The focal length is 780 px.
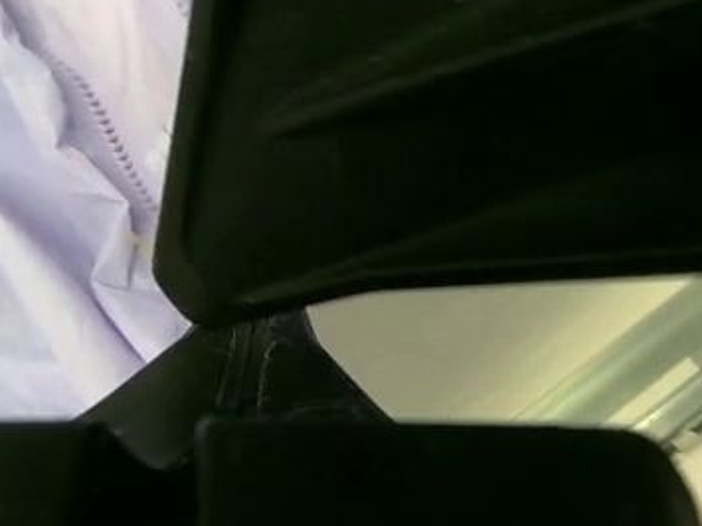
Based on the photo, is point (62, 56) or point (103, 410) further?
point (62, 56)

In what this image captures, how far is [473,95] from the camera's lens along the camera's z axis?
0.252ft

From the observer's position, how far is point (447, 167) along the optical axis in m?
0.08

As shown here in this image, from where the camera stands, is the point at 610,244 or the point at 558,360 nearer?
the point at 610,244

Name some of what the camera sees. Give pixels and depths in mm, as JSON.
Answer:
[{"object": "zipper teeth", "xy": [97, 111], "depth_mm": 245}]

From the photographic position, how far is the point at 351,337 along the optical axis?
10.35 inches

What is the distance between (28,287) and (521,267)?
0.535ft

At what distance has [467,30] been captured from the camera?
71 mm

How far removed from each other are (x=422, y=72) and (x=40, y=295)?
0.525 ft

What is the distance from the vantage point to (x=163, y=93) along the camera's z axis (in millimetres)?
248

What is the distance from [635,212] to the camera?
0.07m

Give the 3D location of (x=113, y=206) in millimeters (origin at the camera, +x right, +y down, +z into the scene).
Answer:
(-74, -18, 238)

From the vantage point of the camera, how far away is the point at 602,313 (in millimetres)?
269

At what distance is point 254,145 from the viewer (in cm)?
8.8

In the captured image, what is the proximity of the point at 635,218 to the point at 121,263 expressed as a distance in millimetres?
178

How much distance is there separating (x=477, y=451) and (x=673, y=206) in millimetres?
45

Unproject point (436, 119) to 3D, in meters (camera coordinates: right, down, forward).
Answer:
(0.009, -0.015, 0.079)
